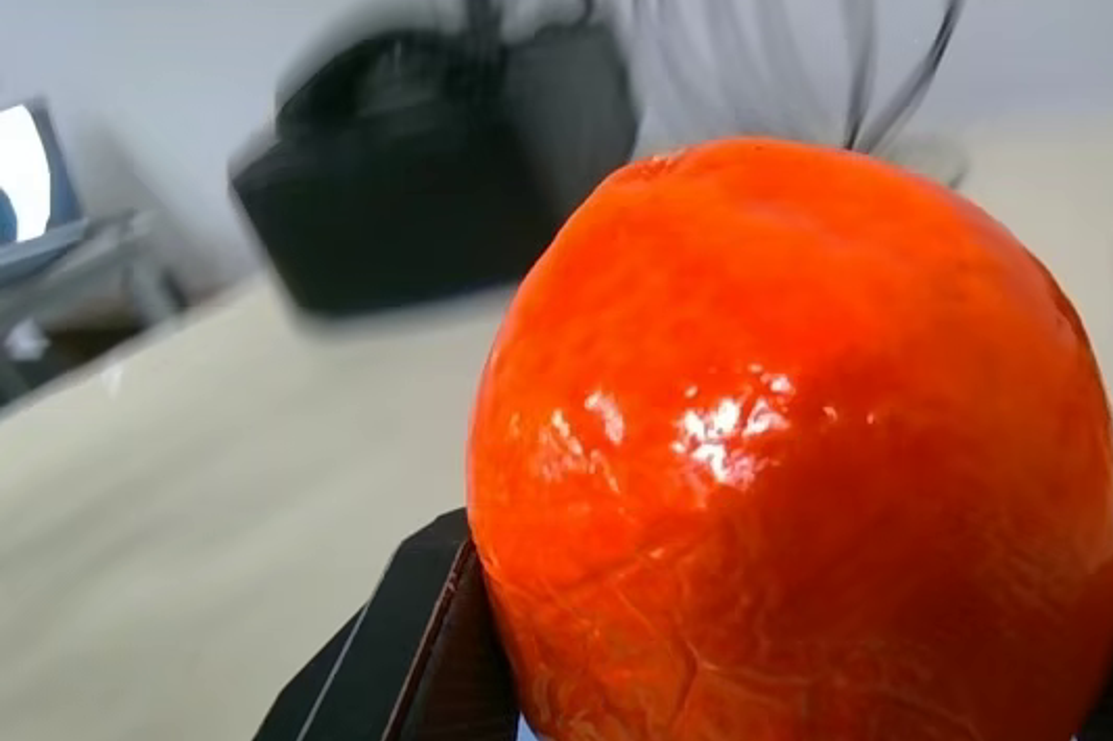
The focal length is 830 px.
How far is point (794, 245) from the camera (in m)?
0.064
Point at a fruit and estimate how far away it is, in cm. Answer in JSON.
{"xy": [800, 514], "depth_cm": 5.8}
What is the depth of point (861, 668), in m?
0.061
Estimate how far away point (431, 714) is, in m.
0.062
